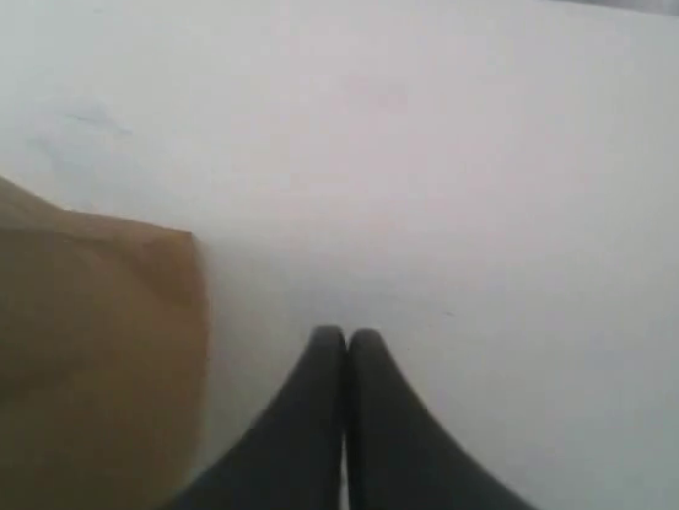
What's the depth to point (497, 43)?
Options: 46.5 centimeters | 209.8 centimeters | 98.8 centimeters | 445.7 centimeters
46.5 centimeters
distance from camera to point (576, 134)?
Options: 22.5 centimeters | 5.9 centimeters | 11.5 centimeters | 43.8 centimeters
43.8 centimeters
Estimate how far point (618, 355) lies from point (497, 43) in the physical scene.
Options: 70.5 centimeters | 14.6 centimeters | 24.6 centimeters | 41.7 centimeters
24.6 centimeters
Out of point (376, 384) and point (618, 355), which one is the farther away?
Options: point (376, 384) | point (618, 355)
point (618, 355)
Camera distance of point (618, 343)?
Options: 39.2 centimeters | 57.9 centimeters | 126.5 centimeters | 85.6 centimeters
39.2 centimeters
